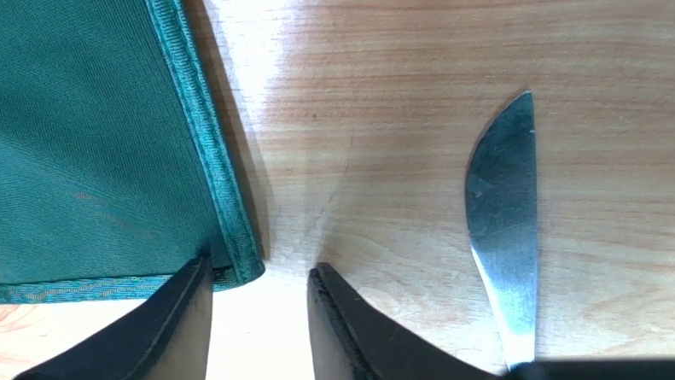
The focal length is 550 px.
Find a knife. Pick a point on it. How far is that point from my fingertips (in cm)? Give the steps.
Where the fingertips would meet: at (261, 273), depth ≈ 14.9 cm
Knife: at (499, 184), depth ≈ 12.3 cm
Ahead = object depth - fingertip depth = 12.3 - 14.9 = -2.6 cm
Right of the fingertips ≈ 5.4 cm
Down from the fingertips ≈ -2.3 cm
Total distance = √(ahead² + right² + down²) = √((-2.6)² + 5.4² + (-2.3)²) = 6.4 cm
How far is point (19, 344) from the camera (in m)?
0.21
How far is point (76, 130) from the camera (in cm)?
14.2
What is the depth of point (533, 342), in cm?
14.4
